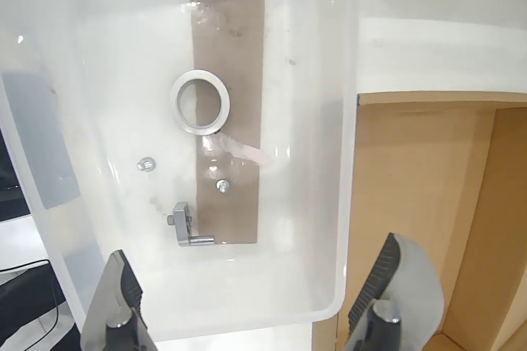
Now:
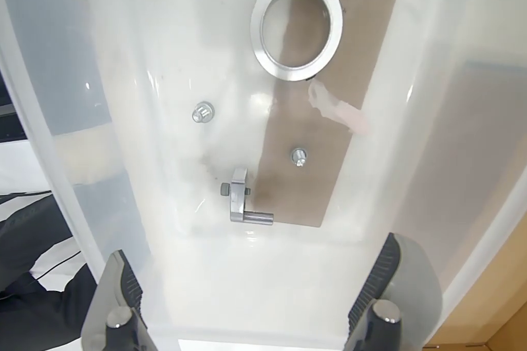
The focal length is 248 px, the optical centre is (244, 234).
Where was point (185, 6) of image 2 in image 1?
[124, 97]
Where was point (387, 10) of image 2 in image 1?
[258, 84]
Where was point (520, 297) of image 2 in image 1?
[447, 279]
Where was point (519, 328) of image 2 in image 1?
[460, 309]
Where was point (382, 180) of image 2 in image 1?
[292, 197]
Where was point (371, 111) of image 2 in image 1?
[268, 149]
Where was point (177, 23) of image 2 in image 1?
[120, 108]
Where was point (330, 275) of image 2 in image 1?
[279, 287]
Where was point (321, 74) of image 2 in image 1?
[224, 129]
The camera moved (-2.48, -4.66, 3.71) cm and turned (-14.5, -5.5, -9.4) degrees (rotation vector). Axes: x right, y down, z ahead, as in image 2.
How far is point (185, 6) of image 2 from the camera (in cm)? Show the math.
Same point in image 1: (124, 97)
Lens distortion: too large to triangulate
Estimated depth ≈ 13.3 cm
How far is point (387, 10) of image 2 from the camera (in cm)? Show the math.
Same point in image 1: (258, 84)
Lens distortion: too large to triangulate
Estimated depth ≈ 13.3 cm
